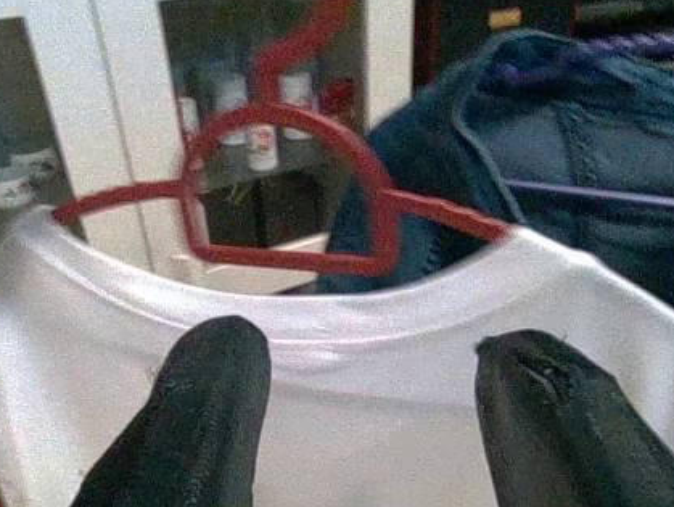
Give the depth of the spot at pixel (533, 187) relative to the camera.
32.4 centimeters
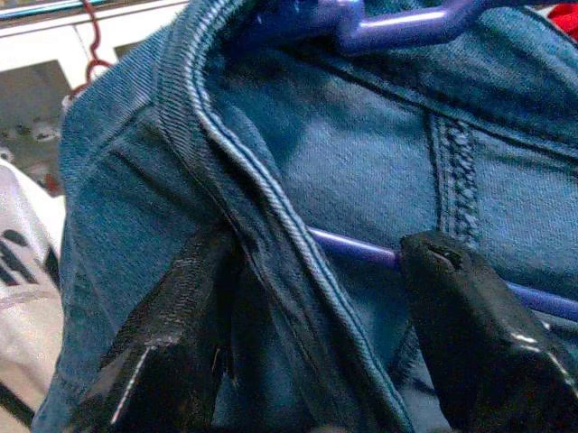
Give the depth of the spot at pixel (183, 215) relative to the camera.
10.3 centimeters
